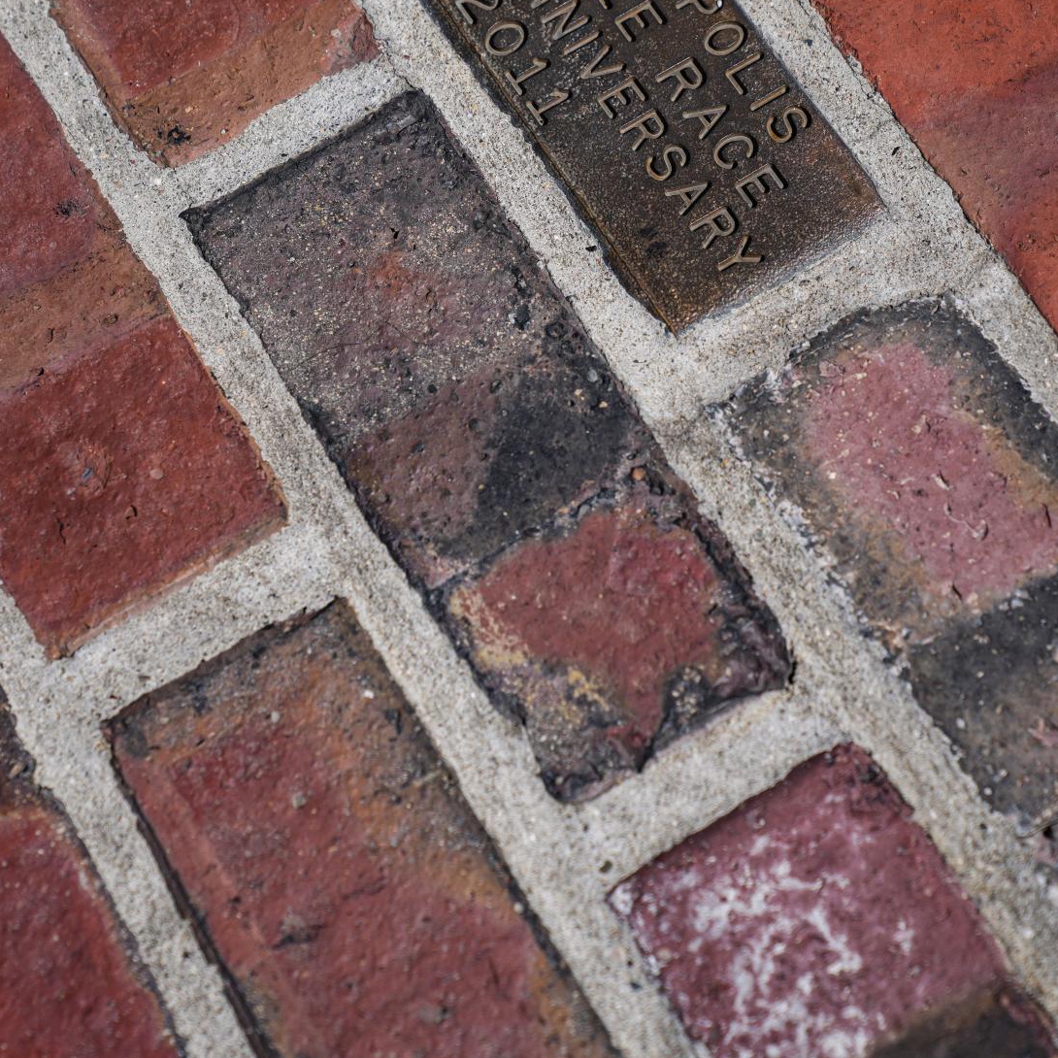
Q1. Estimate the distance that separates the weathered brick at (494,446) and the bronze commemorative plaque at (597,18). Answer in centimeters. Leave out the unit.
A1. 13.0

Q2. For a two-finger grasp, how wide is the weathered brick at (494,446), in centimeters? Leave out the unit.
A2. 7.7

Q3. From this vantage point, how far off is the bronze commemorative plaque, in centimeters? Leave out the unit.
A3. 66.6

Q4. Give the depth of the weathered brick at (494,446) relative to the camera. Answer in centimeters. Leave out the unit.
A4. 64.0

